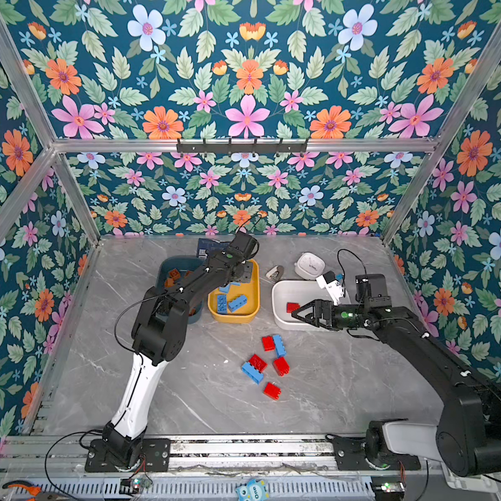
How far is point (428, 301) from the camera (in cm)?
103.3
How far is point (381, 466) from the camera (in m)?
0.717
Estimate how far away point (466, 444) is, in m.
0.417
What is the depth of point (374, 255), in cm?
117.0
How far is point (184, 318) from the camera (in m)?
0.578
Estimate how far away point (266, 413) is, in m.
0.819
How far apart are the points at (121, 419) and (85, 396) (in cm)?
27.1
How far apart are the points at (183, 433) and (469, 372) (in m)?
0.640
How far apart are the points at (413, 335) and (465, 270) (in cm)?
47.9
